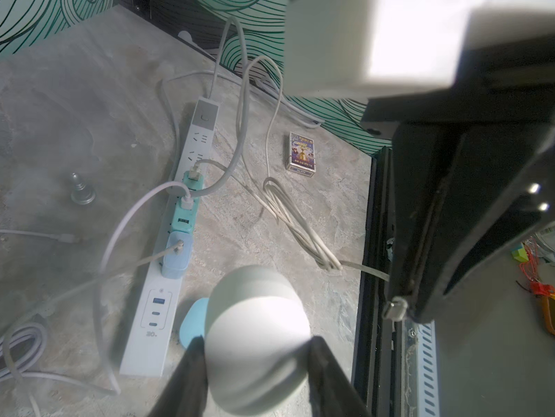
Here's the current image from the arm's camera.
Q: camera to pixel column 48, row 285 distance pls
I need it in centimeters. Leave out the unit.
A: 24.6
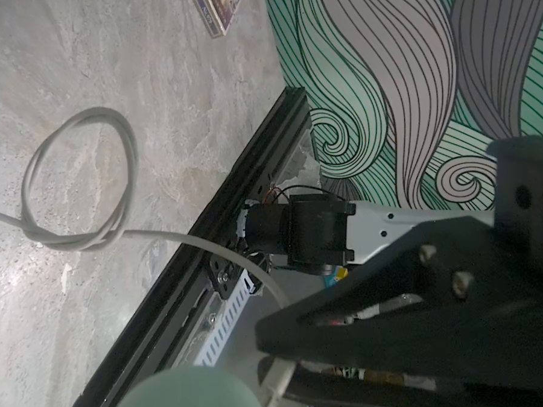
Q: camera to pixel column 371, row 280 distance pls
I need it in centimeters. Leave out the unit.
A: 15.1
